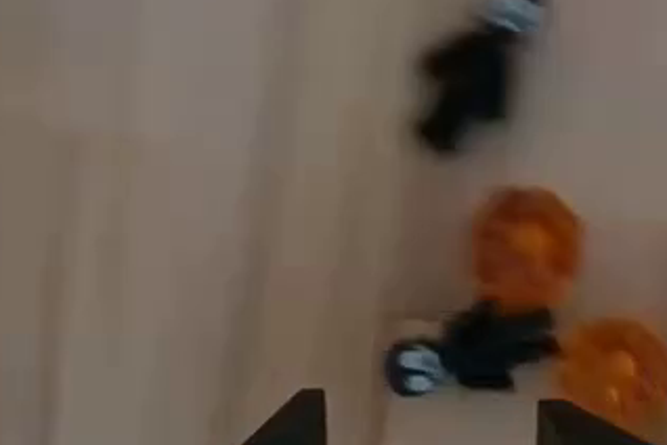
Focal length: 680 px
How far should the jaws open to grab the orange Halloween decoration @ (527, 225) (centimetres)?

The orange Halloween decoration @ (527, 225) is approximately 2.2 cm in width.

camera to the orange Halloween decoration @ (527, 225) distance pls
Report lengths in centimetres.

The depth of the orange Halloween decoration @ (527, 225) is 14.1 cm.

